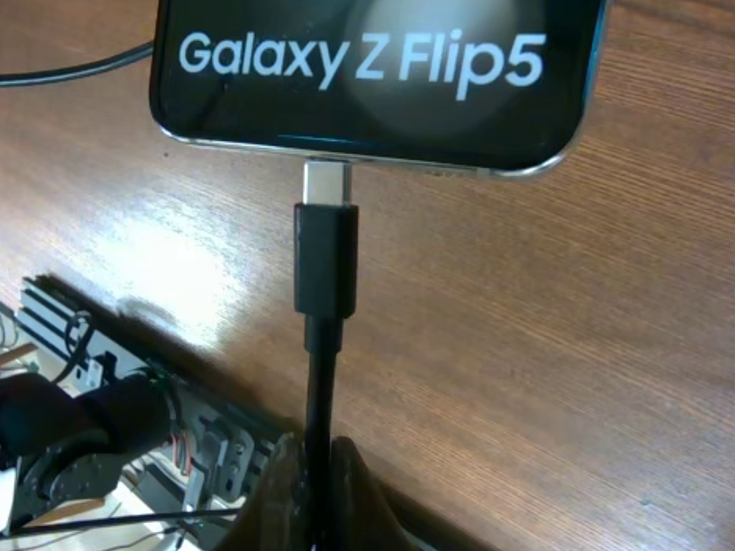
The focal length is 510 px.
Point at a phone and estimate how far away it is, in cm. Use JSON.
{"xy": [413, 77], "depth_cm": 7.3}
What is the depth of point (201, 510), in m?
0.38
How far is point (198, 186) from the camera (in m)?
0.41
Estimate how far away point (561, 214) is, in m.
0.28
